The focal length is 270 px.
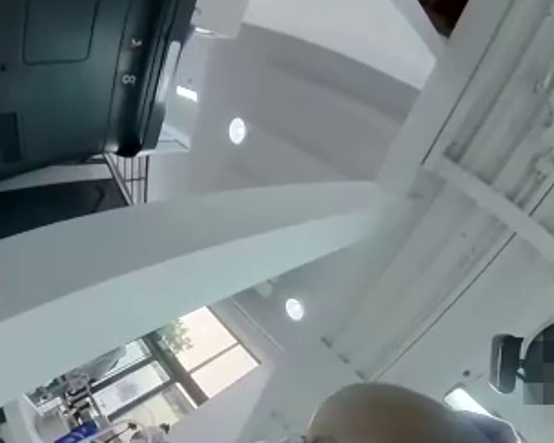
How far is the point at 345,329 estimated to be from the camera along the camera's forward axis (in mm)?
2282

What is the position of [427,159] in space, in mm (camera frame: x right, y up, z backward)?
(819, 383, -1458)

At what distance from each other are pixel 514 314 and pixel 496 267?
344 millimetres

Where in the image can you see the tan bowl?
(398, 418)

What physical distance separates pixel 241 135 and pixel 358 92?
1.969 meters

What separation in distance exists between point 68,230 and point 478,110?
1.919 meters

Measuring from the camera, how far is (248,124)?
13.982 feet

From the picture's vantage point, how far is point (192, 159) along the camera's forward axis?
17.429 ft

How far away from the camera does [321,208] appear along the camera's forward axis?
1008mm

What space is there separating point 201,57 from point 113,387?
6121 millimetres

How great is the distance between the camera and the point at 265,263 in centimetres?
83.3

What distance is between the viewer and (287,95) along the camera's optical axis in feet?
12.095

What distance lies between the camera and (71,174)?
2.787 feet

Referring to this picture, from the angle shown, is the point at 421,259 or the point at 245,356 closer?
the point at 421,259

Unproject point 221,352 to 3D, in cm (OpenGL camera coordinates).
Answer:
(-124.7, -272.1, -538.2)

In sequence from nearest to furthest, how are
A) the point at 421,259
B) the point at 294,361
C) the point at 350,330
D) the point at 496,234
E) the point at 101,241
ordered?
1. the point at 101,241
2. the point at 496,234
3. the point at 421,259
4. the point at 350,330
5. the point at 294,361

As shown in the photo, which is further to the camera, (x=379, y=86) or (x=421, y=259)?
(x=379, y=86)

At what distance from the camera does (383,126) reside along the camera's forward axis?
2.891 metres
